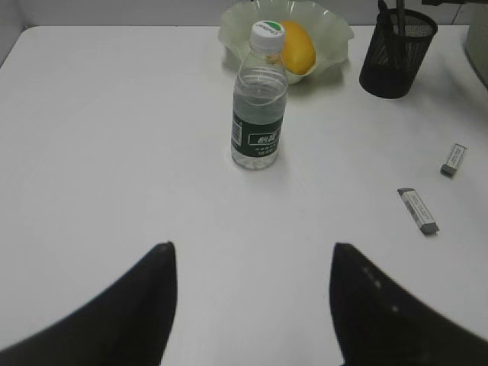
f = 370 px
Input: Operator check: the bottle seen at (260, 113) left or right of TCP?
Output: Right
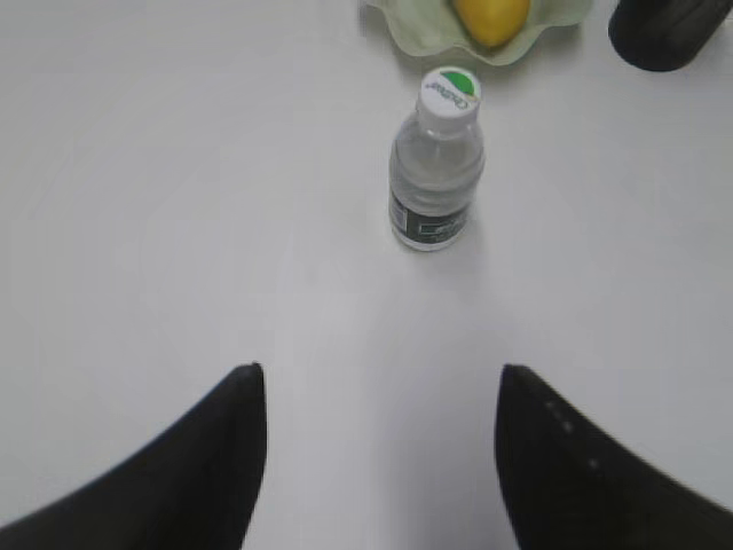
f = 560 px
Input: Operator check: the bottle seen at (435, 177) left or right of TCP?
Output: Right
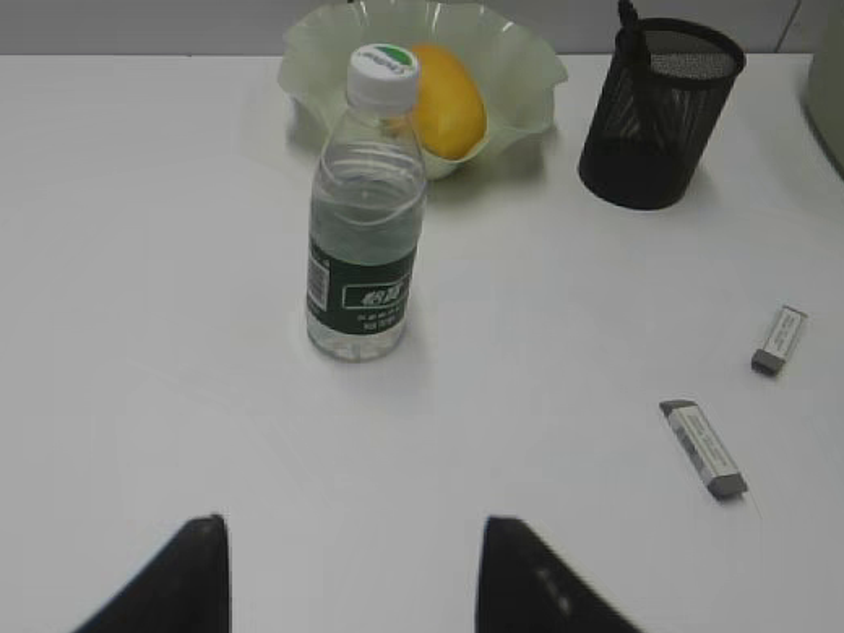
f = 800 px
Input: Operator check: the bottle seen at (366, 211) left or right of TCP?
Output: Right
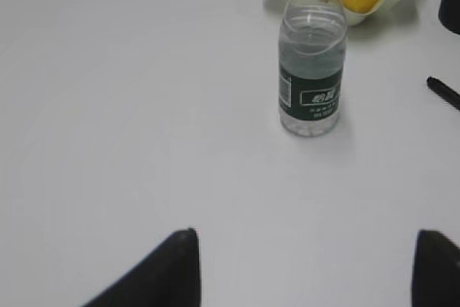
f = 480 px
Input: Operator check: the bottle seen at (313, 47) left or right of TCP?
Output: Right
